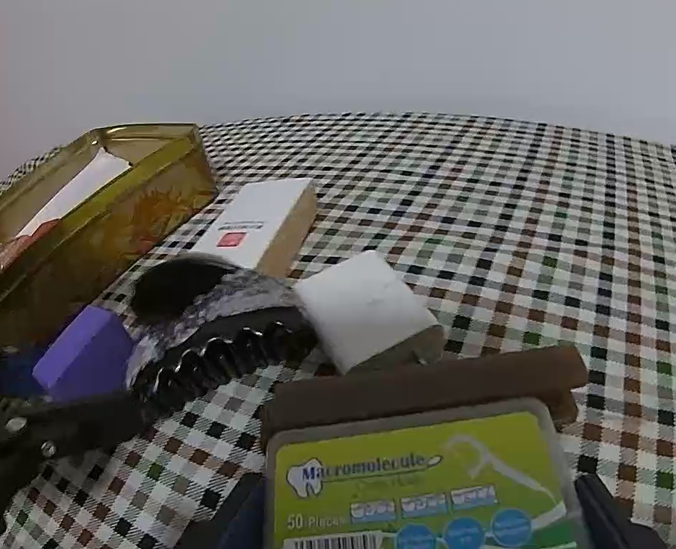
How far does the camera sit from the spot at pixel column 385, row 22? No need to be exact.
Roughly 31 centimetres.
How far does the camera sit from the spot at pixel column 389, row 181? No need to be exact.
Roughly 24 centimetres.
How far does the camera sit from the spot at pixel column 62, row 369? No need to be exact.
Roughly 13 centimetres.
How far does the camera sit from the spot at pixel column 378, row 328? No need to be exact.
Roughly 12 centimetres.
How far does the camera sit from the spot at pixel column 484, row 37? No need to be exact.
Roughly 28 centimetres.
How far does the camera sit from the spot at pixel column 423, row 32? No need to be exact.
Roughly 30 centimetres.
